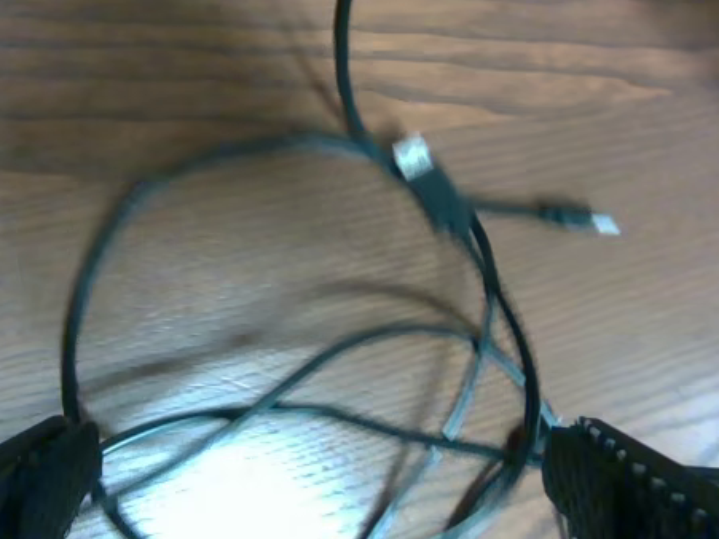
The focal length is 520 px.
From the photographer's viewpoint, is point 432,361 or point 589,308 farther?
point 589,308

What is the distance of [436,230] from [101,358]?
142 mm

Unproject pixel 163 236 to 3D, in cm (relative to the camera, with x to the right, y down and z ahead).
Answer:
(-7.2, -1.2, 18.4)

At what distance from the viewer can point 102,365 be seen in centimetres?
17.6

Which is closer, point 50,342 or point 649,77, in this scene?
point 50,342

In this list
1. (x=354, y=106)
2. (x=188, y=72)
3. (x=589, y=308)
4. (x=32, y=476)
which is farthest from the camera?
(x=589, y=308)

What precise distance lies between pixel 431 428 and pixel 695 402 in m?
0.161

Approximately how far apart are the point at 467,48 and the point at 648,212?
0.421ft

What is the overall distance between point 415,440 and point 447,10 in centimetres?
18.8

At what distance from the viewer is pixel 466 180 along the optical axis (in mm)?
233

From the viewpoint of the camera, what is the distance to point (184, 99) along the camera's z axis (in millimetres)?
187

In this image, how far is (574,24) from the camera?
0.838ft

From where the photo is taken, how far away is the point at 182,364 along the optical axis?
0.187m

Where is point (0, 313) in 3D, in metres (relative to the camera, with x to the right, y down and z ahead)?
(-0.120, 0.015, 0.164)

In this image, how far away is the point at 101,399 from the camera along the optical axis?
0.578ft

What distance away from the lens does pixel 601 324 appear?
0.263 meters

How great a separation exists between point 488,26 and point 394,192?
0.298 ft

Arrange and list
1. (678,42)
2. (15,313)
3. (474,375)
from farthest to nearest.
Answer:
(678,42)
(474,375)
(15,313)

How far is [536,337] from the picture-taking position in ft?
0.813

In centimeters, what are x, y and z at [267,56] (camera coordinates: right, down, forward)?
(-3.6, -8.3, 19.8)

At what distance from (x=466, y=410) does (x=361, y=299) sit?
0.071 m

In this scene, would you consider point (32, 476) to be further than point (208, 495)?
No

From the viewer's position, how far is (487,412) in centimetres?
23.7
